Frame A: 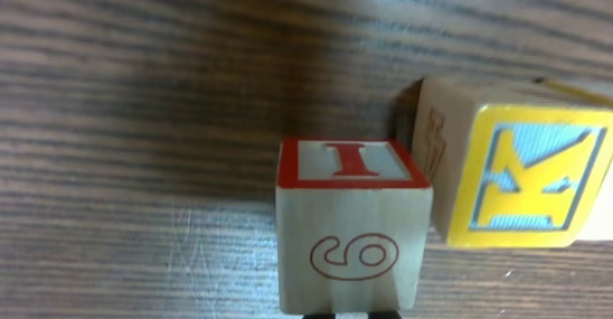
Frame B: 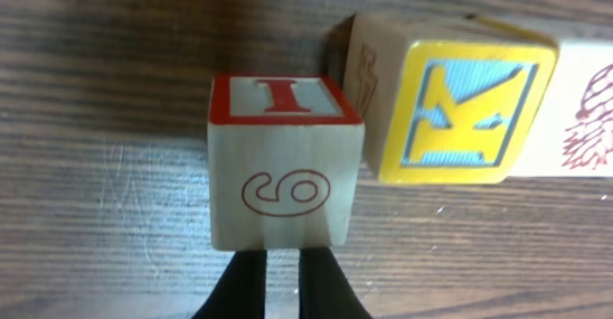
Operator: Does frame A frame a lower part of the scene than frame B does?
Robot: No
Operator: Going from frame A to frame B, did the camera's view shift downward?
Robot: Yes
